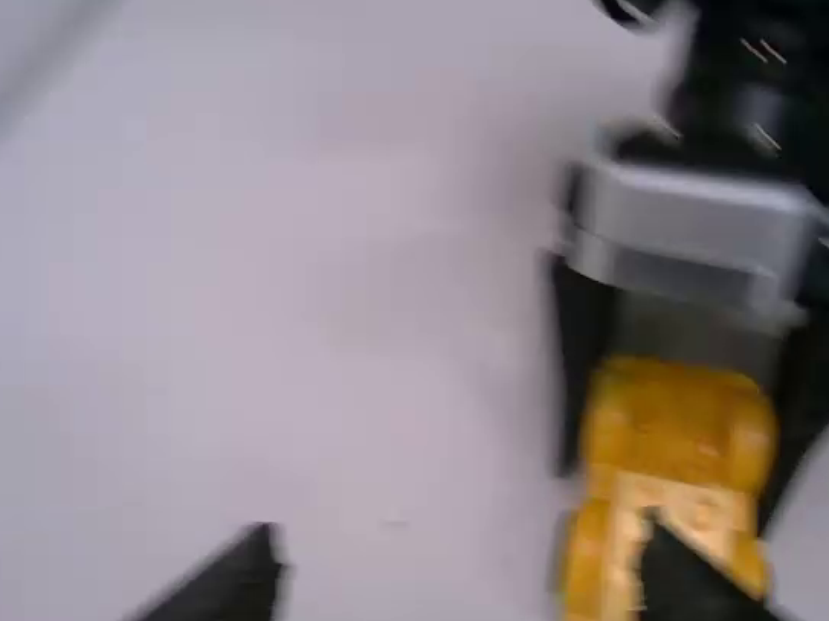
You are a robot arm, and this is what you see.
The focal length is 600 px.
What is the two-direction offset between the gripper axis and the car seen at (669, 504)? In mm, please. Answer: 60 millimeters to the right, 41 millimeters down
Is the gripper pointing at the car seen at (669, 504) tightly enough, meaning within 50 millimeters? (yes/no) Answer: no
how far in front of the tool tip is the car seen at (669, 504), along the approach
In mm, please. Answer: 59 millimeters
